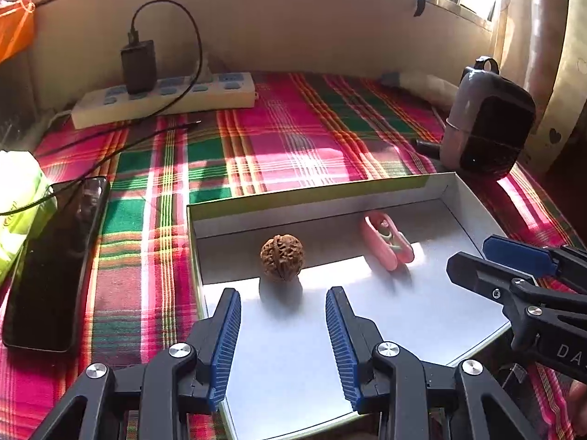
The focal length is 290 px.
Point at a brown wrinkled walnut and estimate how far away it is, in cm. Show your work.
Location: (281, 255)
Edges: (282, 235), (282, 280)
Size in pixels = 280 - 235 = 45 px
True size ≈ 2.8 cm
Depth = focal length · true size / size in pixels = 290 · 2.8 / 45 = 18.0 cm
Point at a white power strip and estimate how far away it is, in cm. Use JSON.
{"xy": [230, 90], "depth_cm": 32.9}
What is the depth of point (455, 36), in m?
0.431
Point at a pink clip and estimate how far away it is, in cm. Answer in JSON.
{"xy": [387, 243], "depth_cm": 20.1}
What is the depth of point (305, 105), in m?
0.370
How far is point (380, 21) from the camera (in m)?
0.401
